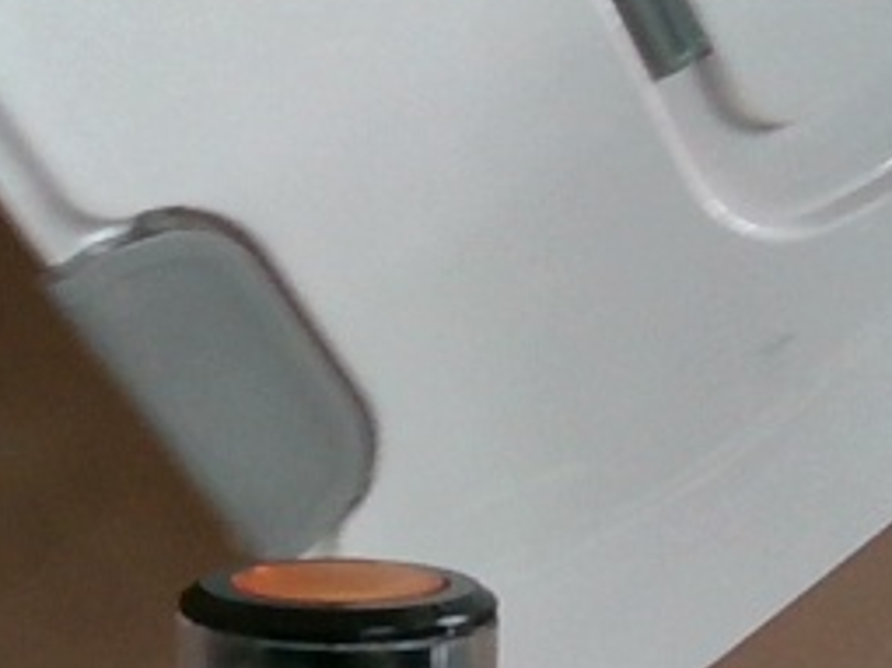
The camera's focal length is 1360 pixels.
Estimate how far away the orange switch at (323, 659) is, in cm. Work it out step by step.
Real size ≈ 3.4 cm
Endpoints: (180, 659), (494, 659)
Size in the image = 494 - 180 = 314 px
Depth = focal length * real size / size in the image = 1360 * 3.4 / 314 = 14.7 cm
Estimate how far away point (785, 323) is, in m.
0.268
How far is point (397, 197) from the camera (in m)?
0.231
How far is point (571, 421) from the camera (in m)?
0.256
